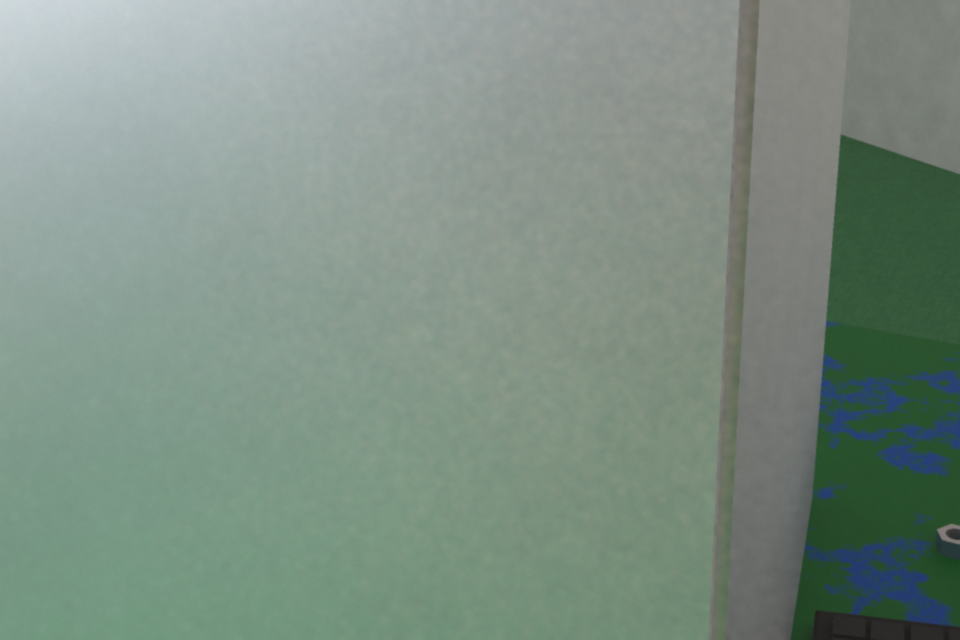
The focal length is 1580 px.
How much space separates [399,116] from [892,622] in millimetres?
538

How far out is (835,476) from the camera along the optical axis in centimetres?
96.9

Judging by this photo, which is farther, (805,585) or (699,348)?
(805,585)

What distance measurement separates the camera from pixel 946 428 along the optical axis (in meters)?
1.022

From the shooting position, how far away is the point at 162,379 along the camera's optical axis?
403 mm

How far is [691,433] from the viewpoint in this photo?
1.210 ft

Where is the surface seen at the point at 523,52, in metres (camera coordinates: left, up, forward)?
(-0.009, 0.058, 0.342)

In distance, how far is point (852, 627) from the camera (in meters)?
0.798

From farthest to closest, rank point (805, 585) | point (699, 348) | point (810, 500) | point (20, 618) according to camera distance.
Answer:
1. point (810, 500)
2. point (805, 585)
3. point (20, 618)
4. point (699, 348)

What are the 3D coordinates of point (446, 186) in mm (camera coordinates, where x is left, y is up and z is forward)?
(8, 30, 360)

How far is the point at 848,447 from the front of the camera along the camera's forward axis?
1001 mm

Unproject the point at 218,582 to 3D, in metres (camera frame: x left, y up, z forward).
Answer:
(0.070, -0.071, 0.425)

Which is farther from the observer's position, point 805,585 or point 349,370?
point 805,585

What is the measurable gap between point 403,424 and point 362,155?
69 millimetres

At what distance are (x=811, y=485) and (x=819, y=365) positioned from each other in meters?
0.088

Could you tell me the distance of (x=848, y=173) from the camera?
3719 millimetres

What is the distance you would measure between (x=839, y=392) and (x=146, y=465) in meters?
0.735

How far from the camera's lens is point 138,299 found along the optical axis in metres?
0.395

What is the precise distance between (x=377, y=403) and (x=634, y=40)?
4.43 inches

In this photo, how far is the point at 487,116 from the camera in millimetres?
350

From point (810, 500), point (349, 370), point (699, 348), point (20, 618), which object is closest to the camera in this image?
point (699, 348)

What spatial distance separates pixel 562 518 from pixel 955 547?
1.822 ft
